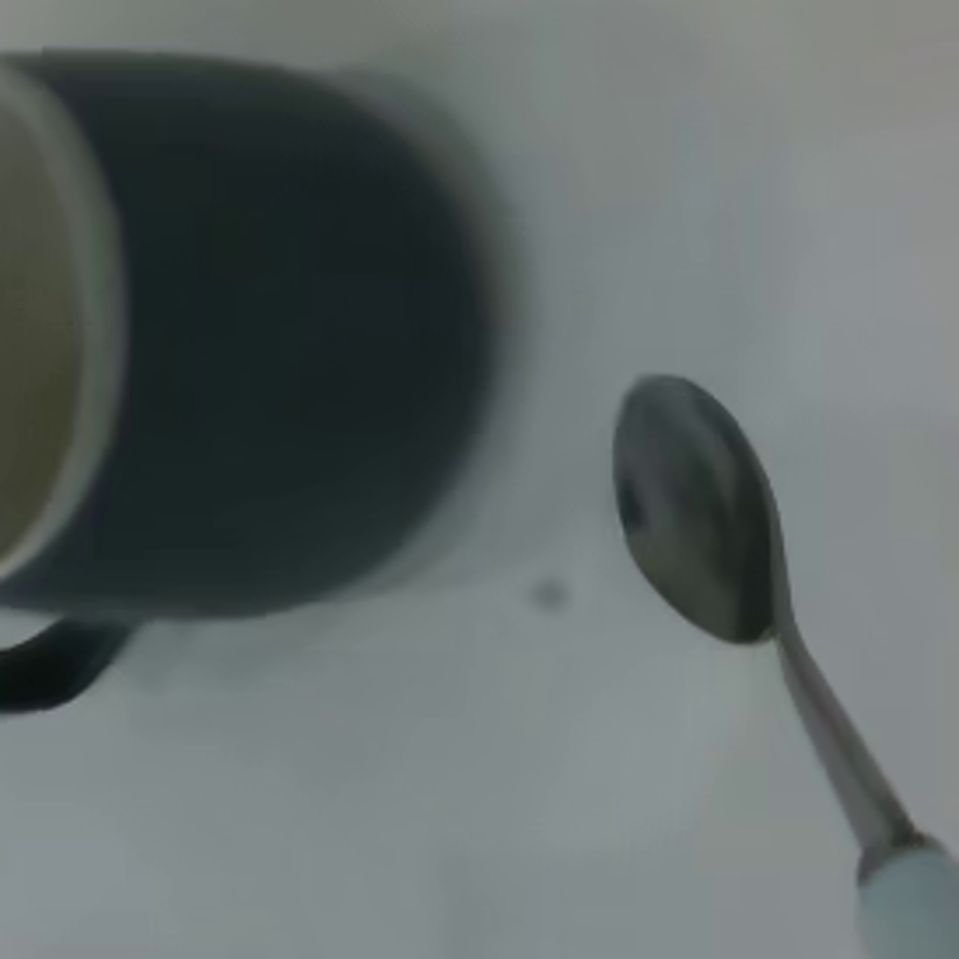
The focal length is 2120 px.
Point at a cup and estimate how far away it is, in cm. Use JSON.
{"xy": [152, 323], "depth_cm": 29.2}
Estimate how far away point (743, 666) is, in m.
0.324
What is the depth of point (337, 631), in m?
0.380
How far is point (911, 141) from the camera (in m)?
0.302
